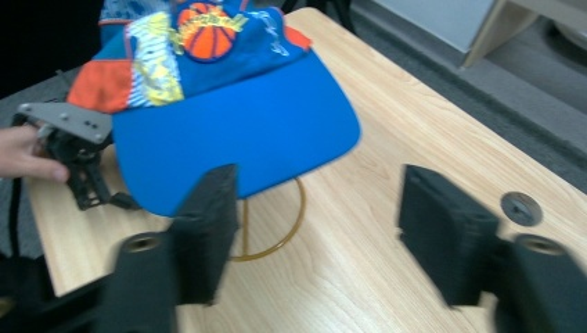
How much distance separates the camera from point 514,149, in inches?

17.1

From the camera, how far is point 402,153, in inches?

17.1

Not the pixel distance, the real one: how far is point 402,153 from point 179,18, in inches?

14.0

Hey, which is nearer the camera, point 179,18 or point 87,113?

point 179,18

Tell me how far into the scene point 503,154 sits, measured from the camera. [inches]

16.9

